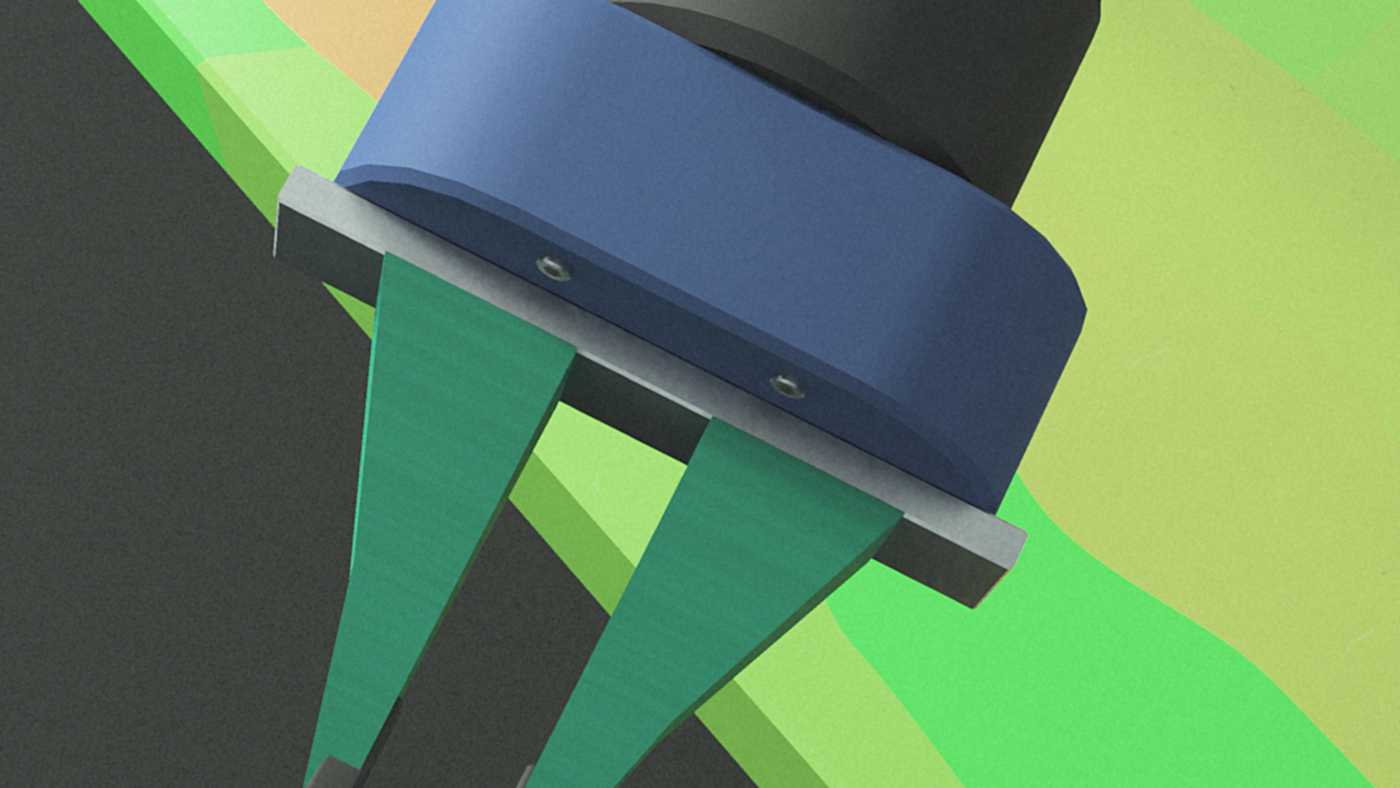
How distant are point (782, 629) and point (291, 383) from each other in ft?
3.692

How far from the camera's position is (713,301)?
17.07 inches

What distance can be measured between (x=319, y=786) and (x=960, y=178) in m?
0.115

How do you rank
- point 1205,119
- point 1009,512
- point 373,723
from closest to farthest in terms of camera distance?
1. point 373,723
2. point 1009,512
3. point 1205,119

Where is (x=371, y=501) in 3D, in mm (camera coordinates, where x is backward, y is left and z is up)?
(-441, 43, -14)

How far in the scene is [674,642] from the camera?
1.446 feet

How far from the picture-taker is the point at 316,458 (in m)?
1.532

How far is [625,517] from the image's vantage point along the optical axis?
63.7 cm

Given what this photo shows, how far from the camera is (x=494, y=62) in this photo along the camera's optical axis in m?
0.443

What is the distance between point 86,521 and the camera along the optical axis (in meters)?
1.509

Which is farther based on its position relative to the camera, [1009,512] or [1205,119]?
[1205,119]

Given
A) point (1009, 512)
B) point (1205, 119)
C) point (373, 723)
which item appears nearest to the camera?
point (373, 723)

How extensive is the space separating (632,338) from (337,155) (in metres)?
0.256

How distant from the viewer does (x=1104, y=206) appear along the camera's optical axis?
0.687 m

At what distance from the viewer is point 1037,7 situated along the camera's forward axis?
0.459m

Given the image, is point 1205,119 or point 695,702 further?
point 1205,119

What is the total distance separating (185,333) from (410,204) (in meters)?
1.149

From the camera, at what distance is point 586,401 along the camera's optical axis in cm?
46.4

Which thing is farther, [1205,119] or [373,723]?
[1205,119]

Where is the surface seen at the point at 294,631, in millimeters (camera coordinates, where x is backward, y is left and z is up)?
(-1474, 176, -103)

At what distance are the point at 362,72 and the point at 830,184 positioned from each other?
0.283 metres

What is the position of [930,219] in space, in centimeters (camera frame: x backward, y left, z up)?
(-44.1, -3.0, 2.3)

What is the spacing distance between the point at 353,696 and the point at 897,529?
0.249 feet
